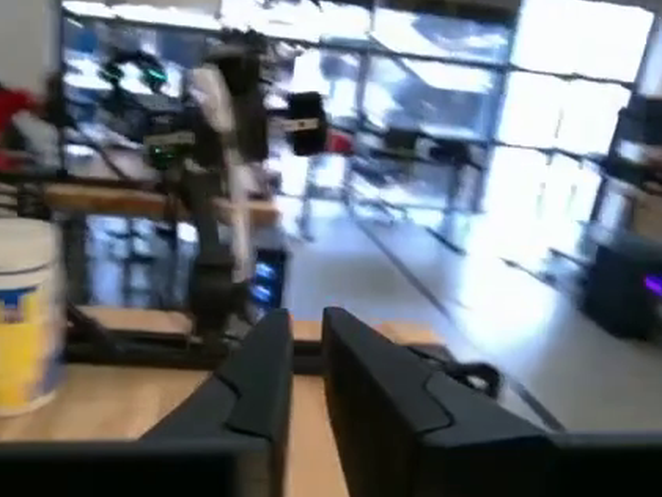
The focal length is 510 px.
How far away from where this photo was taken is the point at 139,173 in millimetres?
1780

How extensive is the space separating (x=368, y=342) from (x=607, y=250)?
3.68m

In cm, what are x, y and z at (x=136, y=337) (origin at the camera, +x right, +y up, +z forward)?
(-28.8, -13.1, 72.9)

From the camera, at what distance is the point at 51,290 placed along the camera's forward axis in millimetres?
541

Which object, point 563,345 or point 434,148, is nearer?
point 563,345

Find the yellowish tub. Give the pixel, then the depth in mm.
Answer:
(7, 318), 505 mm

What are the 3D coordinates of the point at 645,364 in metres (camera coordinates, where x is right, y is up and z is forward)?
(1.638, -0.608, 2.909)

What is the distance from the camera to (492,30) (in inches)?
186.32

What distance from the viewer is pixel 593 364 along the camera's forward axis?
2807 mm

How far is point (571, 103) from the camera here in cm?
503.5

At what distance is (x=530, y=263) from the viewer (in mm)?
4250

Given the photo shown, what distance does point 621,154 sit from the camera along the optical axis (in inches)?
153.94

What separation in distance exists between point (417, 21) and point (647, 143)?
2059 mm

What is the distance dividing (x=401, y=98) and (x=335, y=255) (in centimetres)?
187.1

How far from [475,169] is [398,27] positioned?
4.804 ft

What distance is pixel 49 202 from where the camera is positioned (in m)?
1.53

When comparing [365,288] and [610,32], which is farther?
[610,32]

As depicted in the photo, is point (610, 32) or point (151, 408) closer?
point (151, 408)
